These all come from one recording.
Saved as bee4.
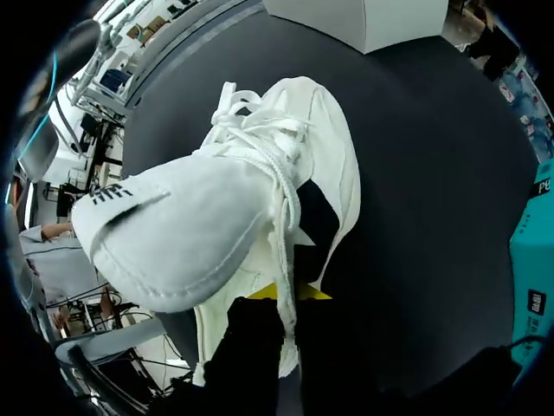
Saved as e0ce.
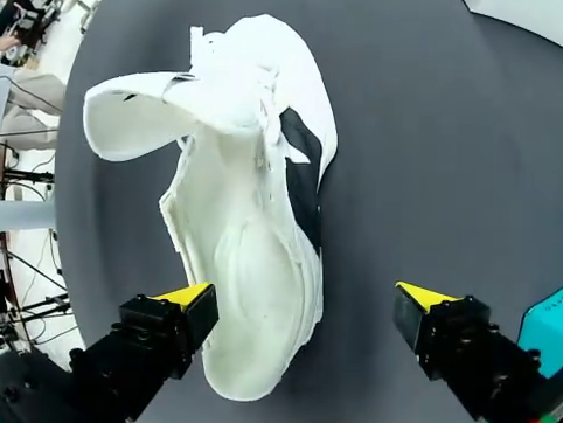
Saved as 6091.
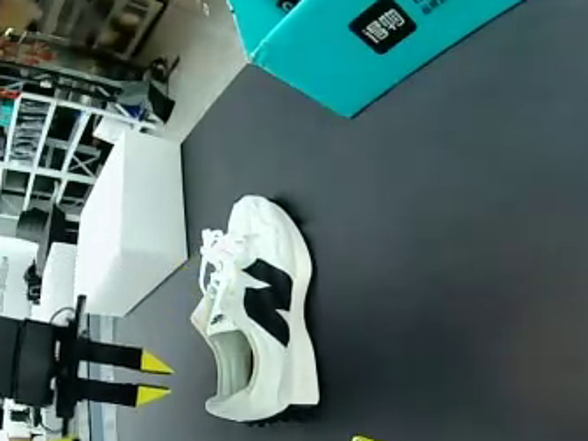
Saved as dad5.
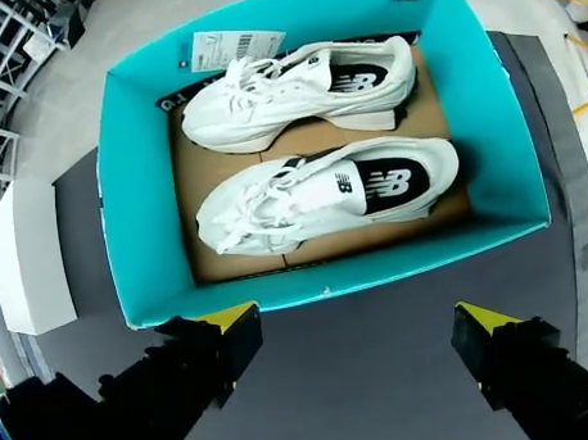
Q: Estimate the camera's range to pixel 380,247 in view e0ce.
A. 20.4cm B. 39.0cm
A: A
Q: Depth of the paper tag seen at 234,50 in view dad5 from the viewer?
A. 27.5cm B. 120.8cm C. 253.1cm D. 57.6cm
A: A
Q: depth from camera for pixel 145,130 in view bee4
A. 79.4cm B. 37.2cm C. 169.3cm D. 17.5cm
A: B
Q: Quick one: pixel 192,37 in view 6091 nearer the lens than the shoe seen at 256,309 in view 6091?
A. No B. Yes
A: A
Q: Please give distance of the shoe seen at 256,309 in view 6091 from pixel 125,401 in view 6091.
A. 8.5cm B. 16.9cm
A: B
